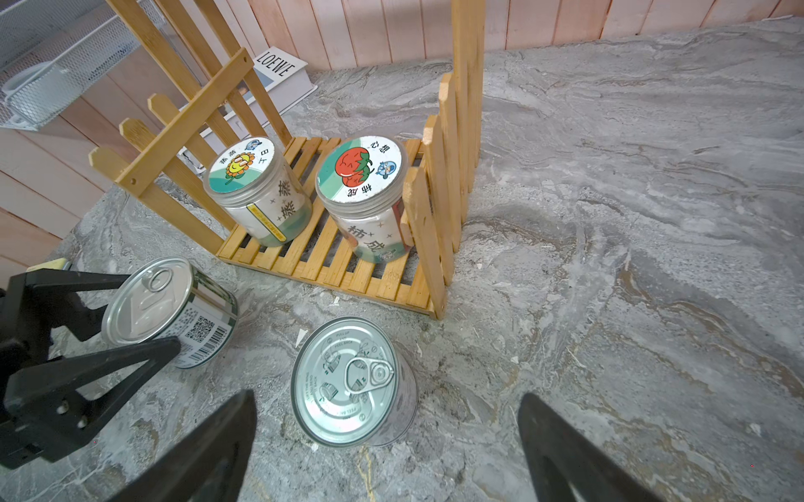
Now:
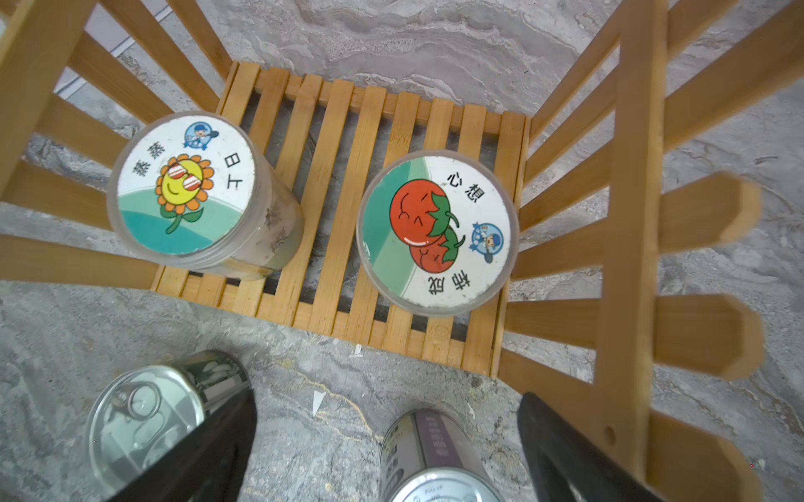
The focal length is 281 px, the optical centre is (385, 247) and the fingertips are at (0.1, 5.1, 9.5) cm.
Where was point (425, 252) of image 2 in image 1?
[350, 179]
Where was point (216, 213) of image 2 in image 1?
[250, 174]
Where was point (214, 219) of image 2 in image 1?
[248, 176]
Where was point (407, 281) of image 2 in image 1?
[337, 192]
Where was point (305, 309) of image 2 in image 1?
[301, 264]
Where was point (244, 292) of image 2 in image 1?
[267, 254]
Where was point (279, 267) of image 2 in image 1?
[289, 237]
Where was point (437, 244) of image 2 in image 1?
[358, 174]
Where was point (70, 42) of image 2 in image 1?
[208, 110]
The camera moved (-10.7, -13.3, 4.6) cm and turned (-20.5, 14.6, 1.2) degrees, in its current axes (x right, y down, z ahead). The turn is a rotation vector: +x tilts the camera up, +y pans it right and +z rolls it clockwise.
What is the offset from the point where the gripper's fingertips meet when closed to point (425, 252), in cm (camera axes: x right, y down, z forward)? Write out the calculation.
Match in image 1: (350, 179)
Lens distortion: small
Without the rotation = (350, 179) rotated by (20.5, -14.6, -1.2) degrees = (255, 47)
Disparity in y = 47 − 252 = -205 px
Pixels from centre = 47 − 247 = -200 px
Depth = (focal length × move down − pixels from centre × move ahead) ÷ disparity = (281 × (-13.3) − (-200) × 4.6) ÷ (-205) = (-3737.3 − (-920)) ÷ (-205) = -2817.3 ÷ (-205) = 13.7 cm
Right of the camera = (x − centre x) × depth ÷ focal length = (425 − 385) × 13.7 ÷ 281 = 2.0 cm
Down from the camera = (y − centre y) × depth ÷ focal length = (252 − 247) × 13.7 ÷ 281 = 0.2 cm
From the fingertips = (right, down, depth) − fingertips = (2.0, 0.2, 13.7) − (0.1, 5.1, 9.5) = (1.9, -4.9, 4.2) cm
Is that point where the fingertips would close? no
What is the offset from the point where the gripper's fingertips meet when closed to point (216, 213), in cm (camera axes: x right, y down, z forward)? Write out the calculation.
Match in image 1: (250, 174)
Lens distortion: small
Without the rotation = (250, 174) rotated by (20.5, -14.6, -1.2) degrees = (99, 23)
Disparity in y = 23 − 213 = -190 px
Pixels from centre = 23 − 247 = -224 px
Depth = (focal length × move down − pixels from centre × move ahead) ÷ disparity = (281 × (-13.3) − (-224) × 4.6) ÷ (-190) = (-3737.3 − (-1030.4)) ÷ (-190) = -2706.9 ÷ (-190) = 14.2 cm
Right of the camera = (x − centre x) × depth ÷ focal length = (216 − 385) × 14.2 ÷ 281 = -8.5 cm
Down from the camera = (y − centre y) × depth ÷ focal length = (213 − 247) × 14.2 ÷ 281 = -1.7 cm
From the fingertips = (right, down, depth) − fingertips = (-8.5, -1.7, 14.2) − (0.1, 5.1, 9.5) = (-8.6, -6.8, 4.7) cm
Is that point where the fingertips would close? no
